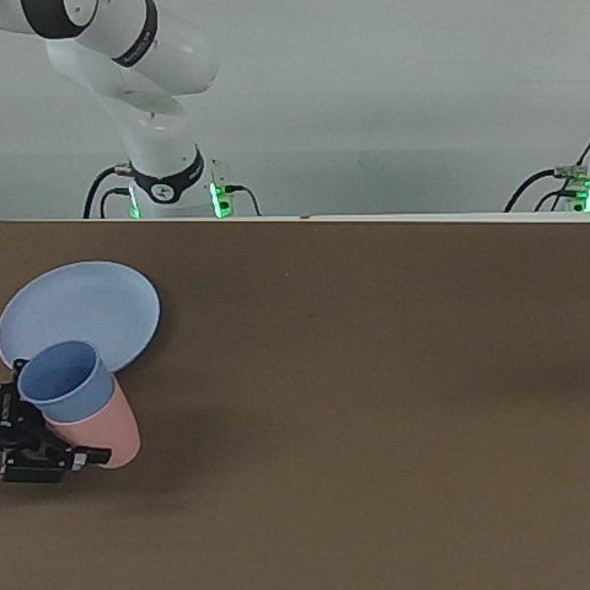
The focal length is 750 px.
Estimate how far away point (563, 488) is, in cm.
97.1
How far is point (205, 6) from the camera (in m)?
1.572
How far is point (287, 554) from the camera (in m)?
0.914
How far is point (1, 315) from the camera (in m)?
1.088
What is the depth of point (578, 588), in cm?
89.6
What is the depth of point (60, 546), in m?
0.912
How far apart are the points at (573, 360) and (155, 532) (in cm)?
61.2
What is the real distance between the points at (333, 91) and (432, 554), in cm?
122.9
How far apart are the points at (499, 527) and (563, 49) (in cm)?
120.4
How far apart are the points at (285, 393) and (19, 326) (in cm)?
40.7
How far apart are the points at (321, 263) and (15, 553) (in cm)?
58.6
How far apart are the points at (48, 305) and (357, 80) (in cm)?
93.1
